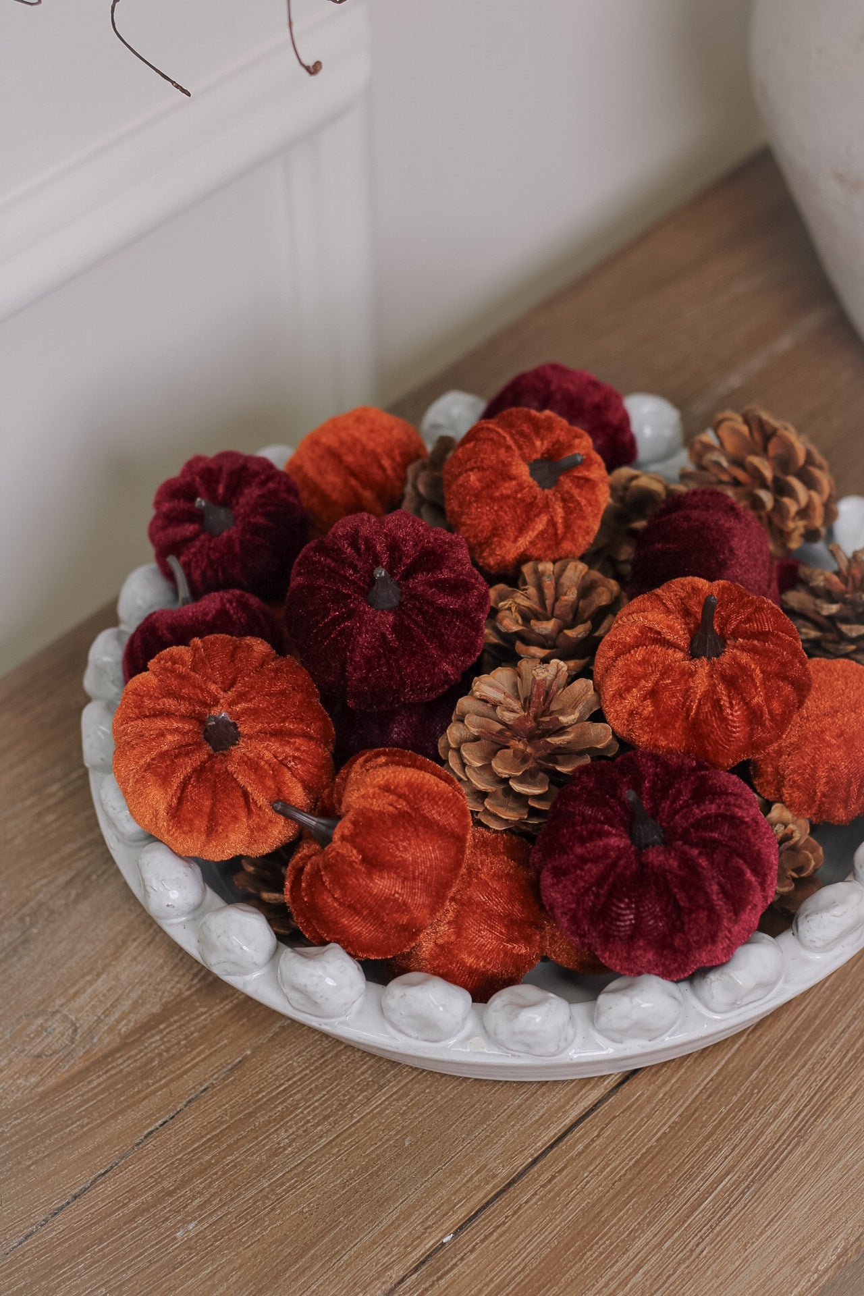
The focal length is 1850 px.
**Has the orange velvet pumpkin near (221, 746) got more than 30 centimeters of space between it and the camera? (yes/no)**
yes

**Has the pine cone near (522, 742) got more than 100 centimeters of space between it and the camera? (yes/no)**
no

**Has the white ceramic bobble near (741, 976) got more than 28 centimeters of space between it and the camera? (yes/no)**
yes

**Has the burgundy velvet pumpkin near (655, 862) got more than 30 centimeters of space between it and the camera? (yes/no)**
yes

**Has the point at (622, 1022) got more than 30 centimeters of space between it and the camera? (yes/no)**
yes

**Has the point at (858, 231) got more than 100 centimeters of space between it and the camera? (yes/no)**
no

